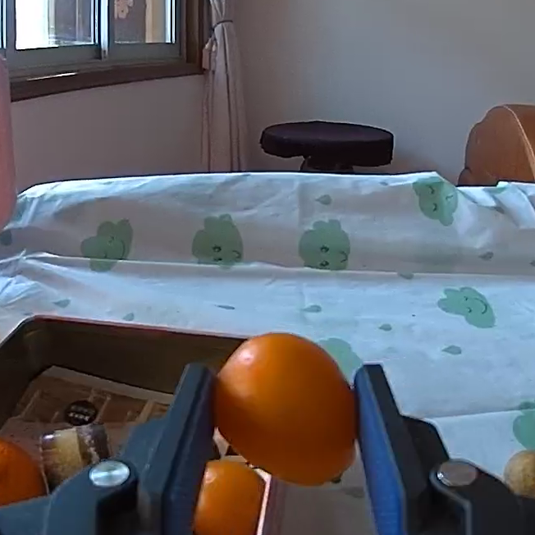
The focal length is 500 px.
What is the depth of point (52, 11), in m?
1.440
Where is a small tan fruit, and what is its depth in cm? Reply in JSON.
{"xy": [528, 473], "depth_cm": 18.6}
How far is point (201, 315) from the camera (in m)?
0.336
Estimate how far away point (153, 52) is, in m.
2.014
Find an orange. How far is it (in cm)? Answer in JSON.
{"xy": [286, 407], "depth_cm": 10.6}
